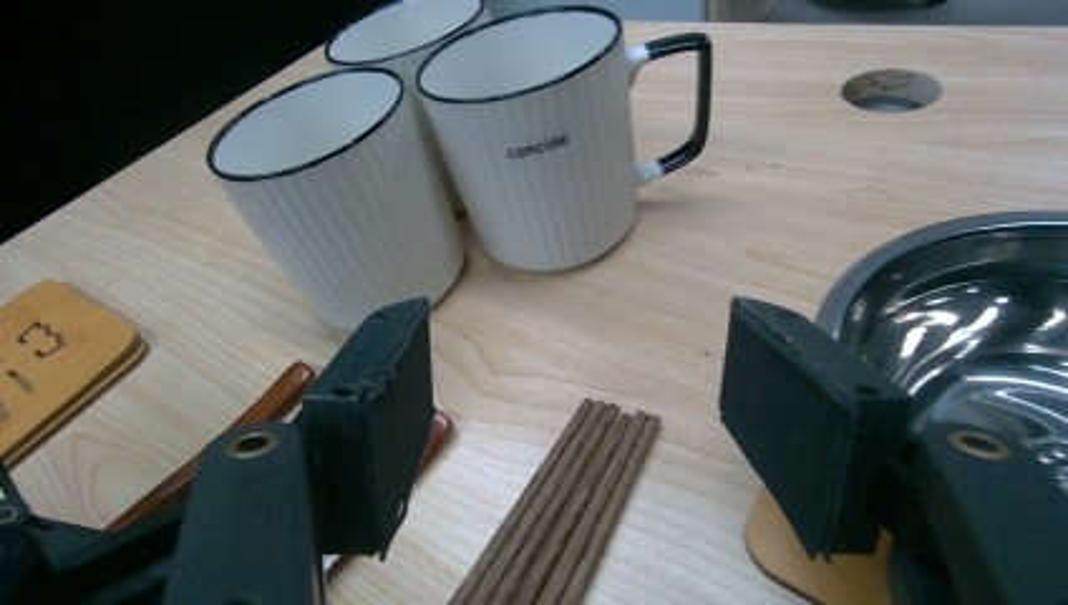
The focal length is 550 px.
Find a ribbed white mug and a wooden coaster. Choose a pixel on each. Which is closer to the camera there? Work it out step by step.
Ribbed white mug: pixel (323, 170), depth ≈ 19.9 cm
Wooden coaster: pixel (71, 346), depth ≈ 30.3 cm
Depths: 19.9 < 30.3
Answer: ribbed white mug
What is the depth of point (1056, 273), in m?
0.167
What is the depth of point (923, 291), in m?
0.174
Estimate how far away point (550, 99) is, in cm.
20.1
